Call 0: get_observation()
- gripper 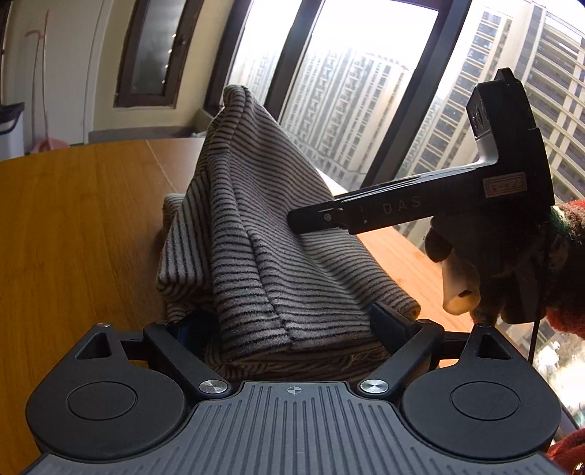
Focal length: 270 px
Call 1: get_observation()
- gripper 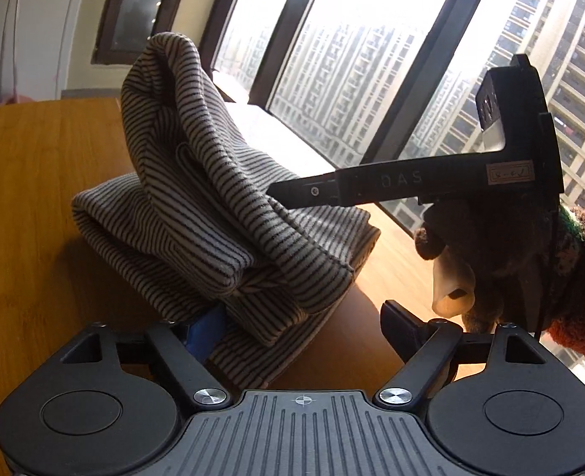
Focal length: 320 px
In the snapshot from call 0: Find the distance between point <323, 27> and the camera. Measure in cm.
Roughly 98.7 cm.

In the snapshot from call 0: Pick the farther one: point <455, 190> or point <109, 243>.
Point <109, 243>.

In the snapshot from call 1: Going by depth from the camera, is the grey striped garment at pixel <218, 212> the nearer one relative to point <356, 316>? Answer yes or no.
Yes

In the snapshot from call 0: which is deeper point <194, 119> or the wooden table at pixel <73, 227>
That would be point <194, 119>.

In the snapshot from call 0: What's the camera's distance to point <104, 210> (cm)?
Estimated at 20.9 cm.

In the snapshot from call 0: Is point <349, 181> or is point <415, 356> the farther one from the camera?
Point <349, 181> is further.

